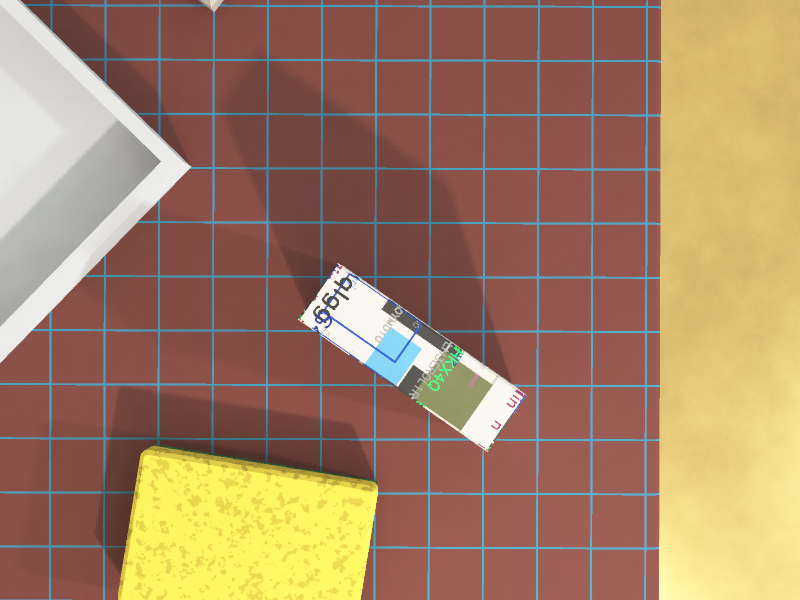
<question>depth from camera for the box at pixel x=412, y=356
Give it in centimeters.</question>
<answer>57 cm</answer>
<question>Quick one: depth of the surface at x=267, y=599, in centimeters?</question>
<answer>62 cm</answer>
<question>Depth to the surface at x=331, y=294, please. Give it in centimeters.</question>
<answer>57 cm</answer>
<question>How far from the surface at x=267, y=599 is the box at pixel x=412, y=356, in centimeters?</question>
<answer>13 cm</answer>
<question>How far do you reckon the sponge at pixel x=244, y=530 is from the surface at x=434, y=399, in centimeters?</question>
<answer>11 cm</answer>
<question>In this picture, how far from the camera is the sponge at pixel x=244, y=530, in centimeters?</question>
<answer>62 cm</answer>
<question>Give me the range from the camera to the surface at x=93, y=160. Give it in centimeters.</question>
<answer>64 cm</answer>
